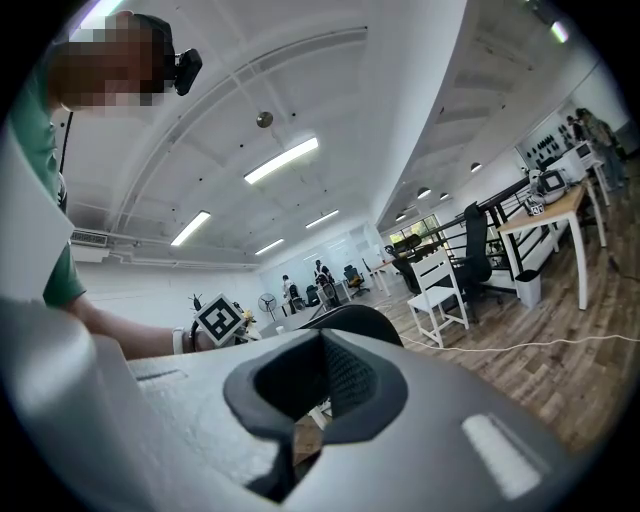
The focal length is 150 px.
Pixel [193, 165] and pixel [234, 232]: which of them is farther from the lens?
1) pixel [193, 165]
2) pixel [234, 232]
2)

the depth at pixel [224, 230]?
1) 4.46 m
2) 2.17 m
1)

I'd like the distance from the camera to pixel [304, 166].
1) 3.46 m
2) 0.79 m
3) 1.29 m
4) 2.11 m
1)

